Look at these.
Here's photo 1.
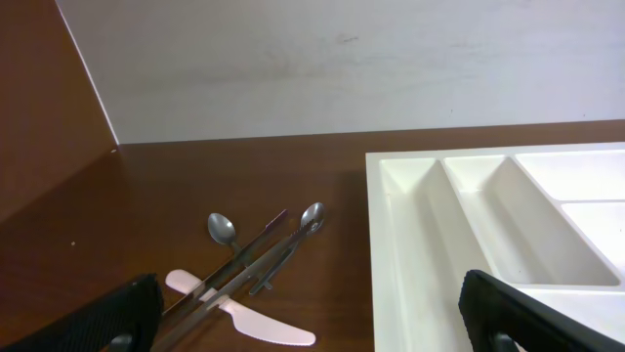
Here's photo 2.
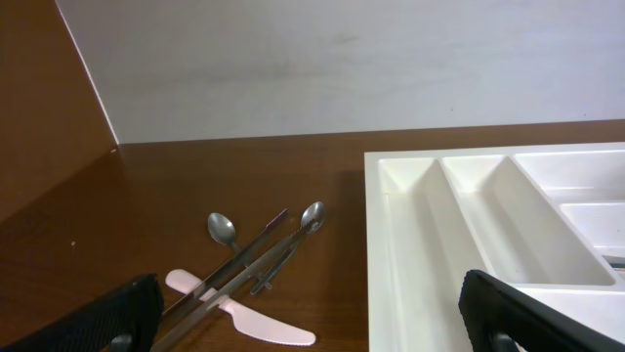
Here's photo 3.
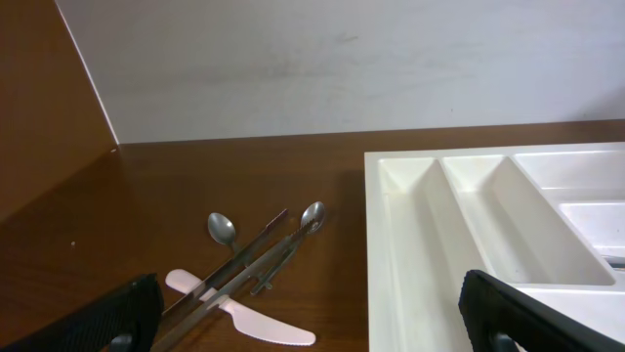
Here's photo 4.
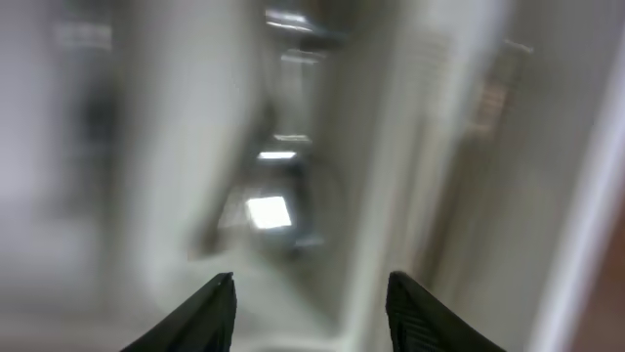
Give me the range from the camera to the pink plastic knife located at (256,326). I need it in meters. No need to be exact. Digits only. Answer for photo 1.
0.27
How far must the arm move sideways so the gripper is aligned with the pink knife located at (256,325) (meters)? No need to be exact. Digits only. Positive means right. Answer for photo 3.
-0.05
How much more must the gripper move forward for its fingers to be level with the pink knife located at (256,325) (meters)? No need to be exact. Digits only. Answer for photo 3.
0.12
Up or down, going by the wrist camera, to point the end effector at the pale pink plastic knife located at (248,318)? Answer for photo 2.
down
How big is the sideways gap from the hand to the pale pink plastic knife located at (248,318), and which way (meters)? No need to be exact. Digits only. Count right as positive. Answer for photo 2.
-0.06
